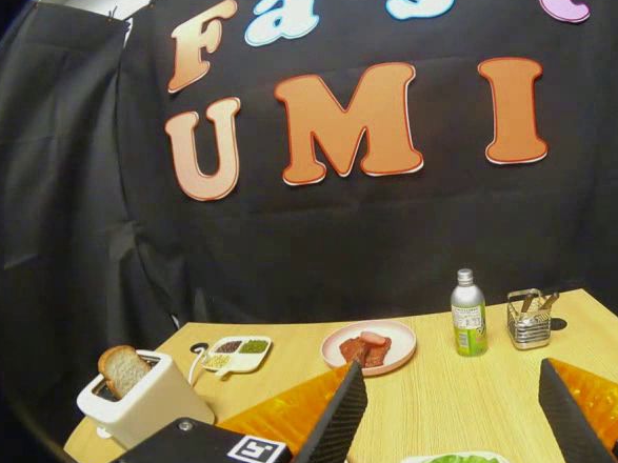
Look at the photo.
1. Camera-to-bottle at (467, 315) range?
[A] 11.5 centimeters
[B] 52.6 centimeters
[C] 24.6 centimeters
B
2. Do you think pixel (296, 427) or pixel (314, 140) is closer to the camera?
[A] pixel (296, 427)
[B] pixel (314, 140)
A
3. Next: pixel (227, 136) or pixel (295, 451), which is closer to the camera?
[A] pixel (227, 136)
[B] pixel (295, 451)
B
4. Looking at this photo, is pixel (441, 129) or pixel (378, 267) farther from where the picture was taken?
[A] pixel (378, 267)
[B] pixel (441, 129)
A
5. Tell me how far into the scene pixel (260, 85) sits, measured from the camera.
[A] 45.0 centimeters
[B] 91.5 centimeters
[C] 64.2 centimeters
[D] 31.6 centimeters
B
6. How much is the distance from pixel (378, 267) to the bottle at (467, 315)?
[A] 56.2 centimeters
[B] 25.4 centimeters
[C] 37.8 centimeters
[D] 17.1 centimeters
C
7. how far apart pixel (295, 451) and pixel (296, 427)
1.5 centimeters
